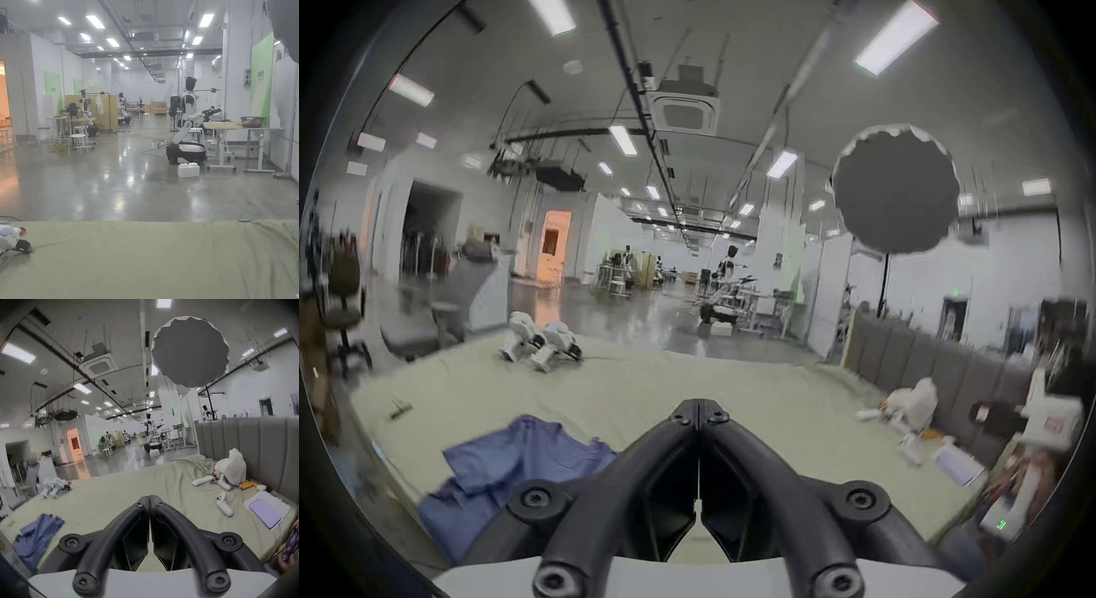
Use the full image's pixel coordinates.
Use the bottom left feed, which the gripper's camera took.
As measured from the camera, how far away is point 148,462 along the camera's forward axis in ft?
10.29

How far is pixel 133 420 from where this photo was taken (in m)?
7.27

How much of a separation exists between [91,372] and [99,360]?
0.65 meters

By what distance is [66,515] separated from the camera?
477 mm

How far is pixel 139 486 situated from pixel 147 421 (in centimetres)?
373.0

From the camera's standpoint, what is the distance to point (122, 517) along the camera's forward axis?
0.07 m

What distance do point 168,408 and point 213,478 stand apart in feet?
18.65

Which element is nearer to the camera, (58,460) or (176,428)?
(176,428)

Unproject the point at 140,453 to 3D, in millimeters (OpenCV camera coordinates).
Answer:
(-370, 226, 4505)

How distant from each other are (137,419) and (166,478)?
6.78 metres

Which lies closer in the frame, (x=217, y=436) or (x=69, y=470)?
(x=217, y=436)

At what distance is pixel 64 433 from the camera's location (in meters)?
6.00

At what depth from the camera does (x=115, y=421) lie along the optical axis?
23.860 ft

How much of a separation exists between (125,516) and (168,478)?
78.1cm

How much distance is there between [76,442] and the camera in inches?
246.08

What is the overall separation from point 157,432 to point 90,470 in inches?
121.96

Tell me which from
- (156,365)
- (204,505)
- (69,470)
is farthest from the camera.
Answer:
(69,470)

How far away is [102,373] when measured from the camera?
120.49 inches

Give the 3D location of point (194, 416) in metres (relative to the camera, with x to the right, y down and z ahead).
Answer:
(1.343, -0.971, 3.042)

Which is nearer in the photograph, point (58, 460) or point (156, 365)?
point (156, 365)

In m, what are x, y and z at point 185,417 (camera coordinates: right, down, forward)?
(1.326, -1.166, 3.855)

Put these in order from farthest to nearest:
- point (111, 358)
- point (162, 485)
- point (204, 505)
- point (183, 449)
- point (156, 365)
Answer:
1. point (183, 449)
2. point (111, 358)
3. point (156, 365)
4. point (162, 485)
5. point (204, 505)

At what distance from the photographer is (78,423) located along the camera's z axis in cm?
617.2
